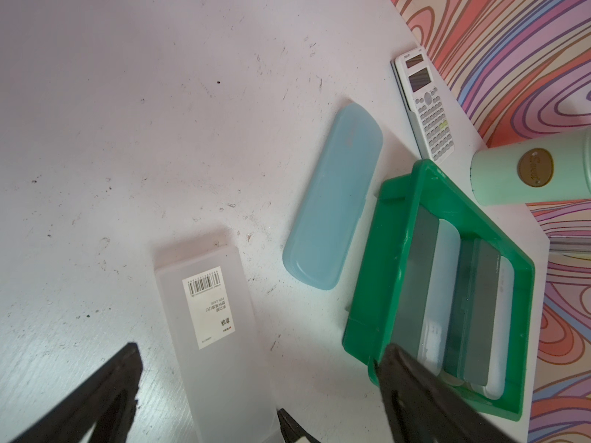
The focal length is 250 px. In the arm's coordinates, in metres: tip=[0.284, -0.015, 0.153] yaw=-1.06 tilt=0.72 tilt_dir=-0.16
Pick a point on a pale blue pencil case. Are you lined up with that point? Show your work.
Pale blue pencil case: at (334, 199)
Spot straight below the gripper: (182, 291)
Error right in the picture ~ 0.164 m
Error up in the picture ~ 0.084 m
Picture right, in the arm's axes = (cos(yaw), sin(yaw)) = (cos(-1.06), sin(-1.06)) = (0.489, -0.872)
Picture up, in the arm's axes = (-sin(yaw), cos(yaw)) = (0.872, 0.489)
Move = error right * picture right + error up * picture up = 0.164 * (0.489, -0.872) + 0.084 * (0.872, 0.489) = (0.153, -0.102) m
Target = tip + move = (0.284, -0.015) + (0.153, -0.102) = (0.437, -0.117) m
Distance to move = sqrt(0.153**2 + (-0.102)**2) = 0.184 m
Lined up (within 0.02 m)? 0.184 >= 0.02, so no
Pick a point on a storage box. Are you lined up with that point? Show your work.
Storage box: at (399, 199)
Spot straight below the gripper: (182, 291)
Error right in the picture ~ 0.252 m
Error up in the picture ~ 0.087 m
Picture right, in the arm's axes = (cos(yaw), sin(yaw)) = (cos(-1.06), sin(-1.06)) = (0.489, -0.872)
Picture up, in the arm's axes = (-sin(yaw), cos(yaw)) = (0.872, 0.489)
Move = error right * picture right + error up * picture up = 0.252 * (0.489, -0.872) + 0.087 * (0.872, 0.489) = (0.199, -0.177) m
Target = tip + move = (0.284, -0.015) + (0.199, -0.177) = (0.483, -0.192) m
Distance to move = sqrt(0.199**2 + (-0.177)**2) = 0.266 m
Lined up (within 0.02 m)? 0.266 >= 0.02, so no
